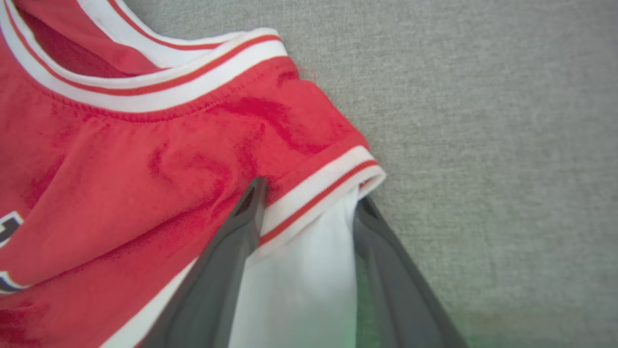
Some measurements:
point (534, 86) further than 8 inches from cam
Return a boolean.
Answer:
False
how far point (534, 86) from point (113, 69)
Answer:
8 inches or so.
Estimate the distance that separates point (193, 143) and point (240, 117).
Answer:
They're about 1 inch apart.
